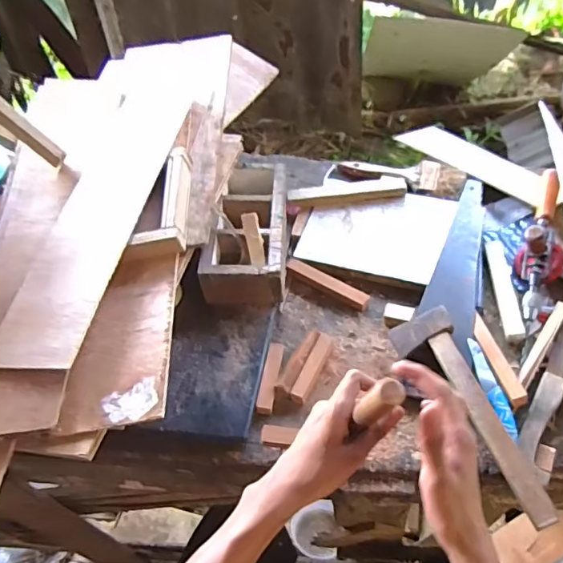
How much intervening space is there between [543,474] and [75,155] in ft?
2.632

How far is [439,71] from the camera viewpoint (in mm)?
2485

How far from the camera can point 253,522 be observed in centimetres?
39.8

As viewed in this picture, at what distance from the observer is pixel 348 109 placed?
253.2cm

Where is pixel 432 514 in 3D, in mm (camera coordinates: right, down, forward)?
(118, 182, 352)

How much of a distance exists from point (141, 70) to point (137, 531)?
39.82 inches

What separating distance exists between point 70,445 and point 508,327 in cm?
57.5

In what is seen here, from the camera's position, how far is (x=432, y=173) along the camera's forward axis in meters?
0.896

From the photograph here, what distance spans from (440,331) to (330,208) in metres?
0.321

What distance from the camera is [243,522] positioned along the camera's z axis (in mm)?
403

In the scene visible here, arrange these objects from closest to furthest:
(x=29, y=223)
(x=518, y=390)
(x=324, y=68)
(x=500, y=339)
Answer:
1. (x=518, y=390)
2. (x=500, y=339)
3. (x=29, y=223)
4. (x=324, y=68)

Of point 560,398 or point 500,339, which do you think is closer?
point 560,398

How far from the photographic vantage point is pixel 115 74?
1022 mm

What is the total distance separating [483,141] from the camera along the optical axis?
2.361 m

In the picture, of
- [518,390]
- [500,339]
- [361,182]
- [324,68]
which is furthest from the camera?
[324,68]

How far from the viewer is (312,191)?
2.889 feet

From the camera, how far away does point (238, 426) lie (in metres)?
0.603

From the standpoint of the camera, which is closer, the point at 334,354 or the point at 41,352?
the point at 41,352

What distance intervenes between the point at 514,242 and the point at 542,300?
0.491ft

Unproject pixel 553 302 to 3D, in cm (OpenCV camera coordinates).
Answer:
(40.6, 2.9, 68.5)

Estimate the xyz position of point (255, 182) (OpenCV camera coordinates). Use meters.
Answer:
(-0.035, -0.156, 0.881)

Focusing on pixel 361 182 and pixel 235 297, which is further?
pixel 361 182

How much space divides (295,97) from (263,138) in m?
0.266
